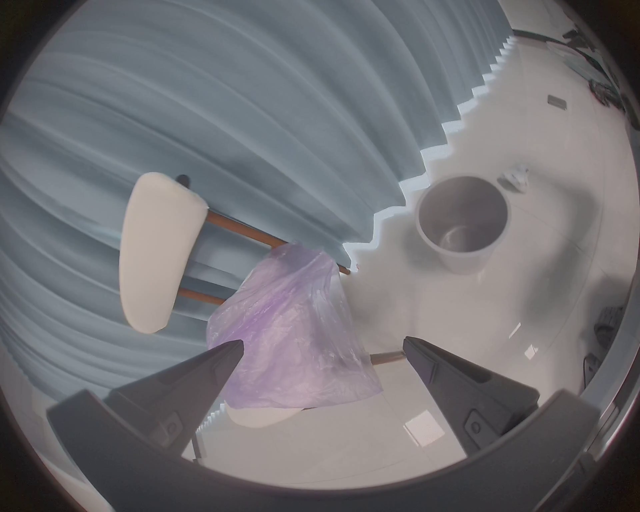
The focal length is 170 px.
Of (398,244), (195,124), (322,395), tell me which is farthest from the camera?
(398,244)

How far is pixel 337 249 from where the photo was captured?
0.692 m

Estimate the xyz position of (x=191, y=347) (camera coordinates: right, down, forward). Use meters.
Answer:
(-0.523, 0.368, 0.547)

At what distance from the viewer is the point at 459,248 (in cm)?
45.5

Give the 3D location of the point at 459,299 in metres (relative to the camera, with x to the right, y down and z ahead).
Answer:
(0.430, 0.132, 0.435)

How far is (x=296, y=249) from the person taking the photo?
0.352 m

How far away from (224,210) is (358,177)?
424 mm

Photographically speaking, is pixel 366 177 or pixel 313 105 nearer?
pixel 313 105

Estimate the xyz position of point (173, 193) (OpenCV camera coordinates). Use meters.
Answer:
(-0.265, -0.114, 0.242)

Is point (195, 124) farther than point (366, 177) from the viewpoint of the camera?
No

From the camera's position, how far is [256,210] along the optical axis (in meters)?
0.456

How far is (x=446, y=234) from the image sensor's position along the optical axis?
484mm

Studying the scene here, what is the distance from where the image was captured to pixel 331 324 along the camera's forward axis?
244 millimetres

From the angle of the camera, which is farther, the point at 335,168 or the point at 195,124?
the point at 335,168

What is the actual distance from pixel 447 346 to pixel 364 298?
0.351 metres

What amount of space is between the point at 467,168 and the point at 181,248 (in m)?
1.041

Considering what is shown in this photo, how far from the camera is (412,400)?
40.2 centimetres

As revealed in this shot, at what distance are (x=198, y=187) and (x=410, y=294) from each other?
70.8 centimetres

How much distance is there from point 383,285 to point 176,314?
77.4cm

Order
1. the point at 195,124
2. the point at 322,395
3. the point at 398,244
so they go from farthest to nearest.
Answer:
1. the point at 398,244
2. the point at 195,124
3. the point at 322,395

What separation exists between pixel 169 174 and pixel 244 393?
480 mm

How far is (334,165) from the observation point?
510 millimetres

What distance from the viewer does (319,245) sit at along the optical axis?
0.624 meters
